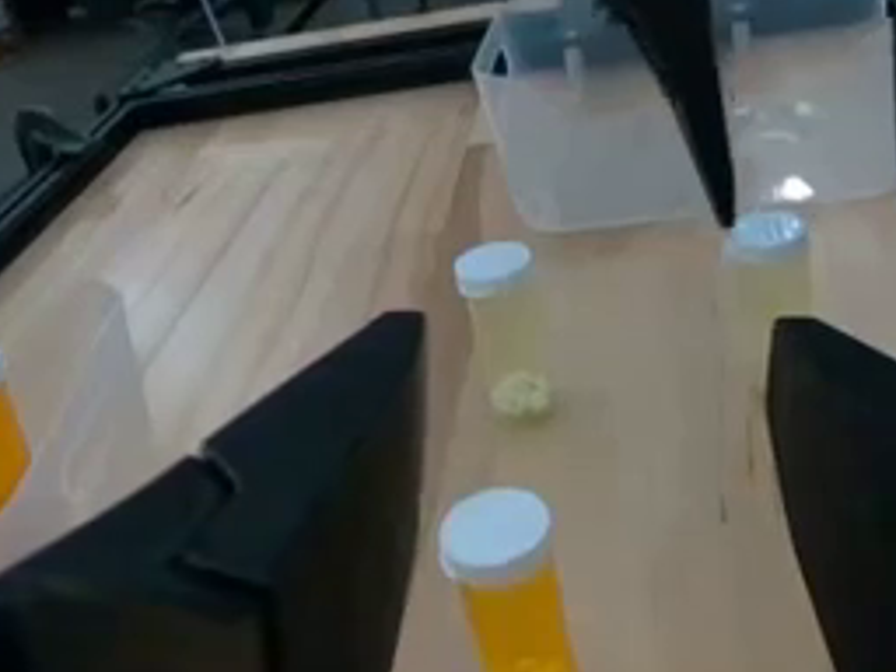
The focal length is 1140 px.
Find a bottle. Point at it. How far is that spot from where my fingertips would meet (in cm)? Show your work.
Where the fingertips would meet: at (621, 380), depth ≈ 11.0 cm
Bottle: at (495, 537), depth ≈ 26.2 cm
Ahead = object depth - fingertip depth = 26.2 - 11.0 = 15.2 cm
Right of the fingertips ≈ -1.5 cm
Down from the fingertips ≈ 6.3 cm
Distance = sqrt(ahead^2 + right^2 + down^2) = sqrt(15.2^2 + (-1.5)^2 + 6.3^2) = 16.5 cm
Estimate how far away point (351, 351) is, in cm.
9.6
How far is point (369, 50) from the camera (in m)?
0.82
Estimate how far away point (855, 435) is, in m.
0.09
